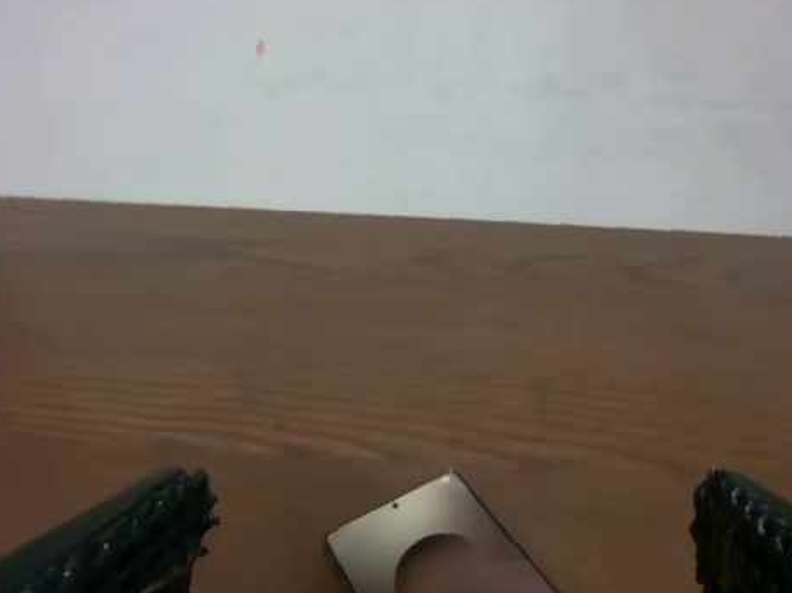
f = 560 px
Operator: What do the fingertips have to move, sideways, up/down and forward/back, to reach the phone located at (424,554)? Round it. Tell me briefly.
Robot: The phone located at (424,554) is 1 cm left, 15 cm down and 11 cm forward.
